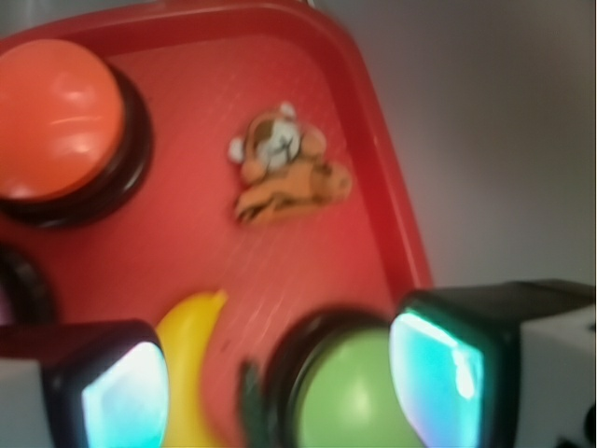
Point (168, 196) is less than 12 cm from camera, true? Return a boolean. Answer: false
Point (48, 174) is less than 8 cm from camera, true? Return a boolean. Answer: false
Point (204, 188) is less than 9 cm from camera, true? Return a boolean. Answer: false
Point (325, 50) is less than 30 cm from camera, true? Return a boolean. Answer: true
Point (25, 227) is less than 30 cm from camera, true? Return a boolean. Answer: true
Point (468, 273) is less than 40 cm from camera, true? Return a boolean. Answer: true
